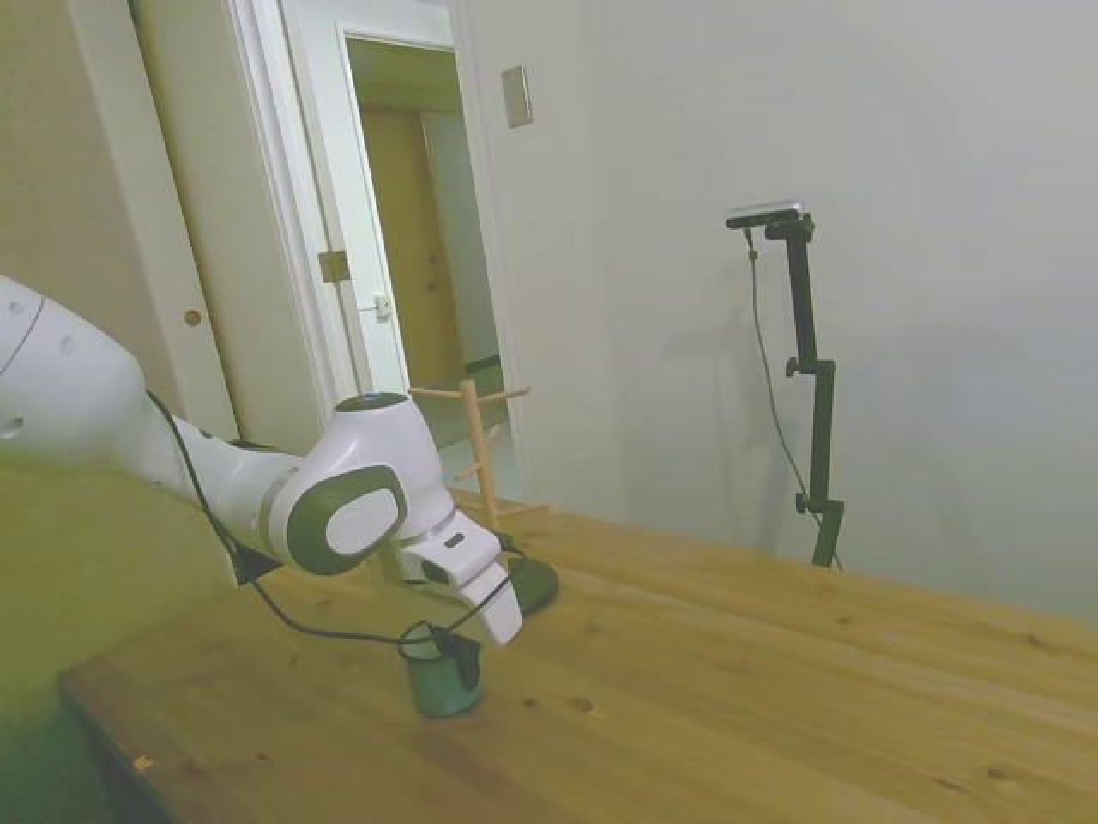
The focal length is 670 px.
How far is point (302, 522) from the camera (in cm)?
54.5
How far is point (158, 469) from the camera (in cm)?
56.1
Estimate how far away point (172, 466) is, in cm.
57.0
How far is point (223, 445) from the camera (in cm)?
61.1
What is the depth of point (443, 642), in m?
0.731
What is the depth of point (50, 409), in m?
0.406
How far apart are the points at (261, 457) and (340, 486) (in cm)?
12.2
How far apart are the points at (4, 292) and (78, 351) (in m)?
0.048
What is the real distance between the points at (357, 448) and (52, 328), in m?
0.239
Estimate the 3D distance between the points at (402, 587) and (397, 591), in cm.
1.5
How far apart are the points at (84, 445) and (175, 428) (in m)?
0.140
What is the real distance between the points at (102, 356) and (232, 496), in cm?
21.3
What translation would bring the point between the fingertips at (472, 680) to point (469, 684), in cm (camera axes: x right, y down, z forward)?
-0.2, -0.3, -1.6
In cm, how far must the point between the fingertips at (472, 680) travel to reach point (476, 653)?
4.2
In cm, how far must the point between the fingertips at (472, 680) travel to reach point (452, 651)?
5.1
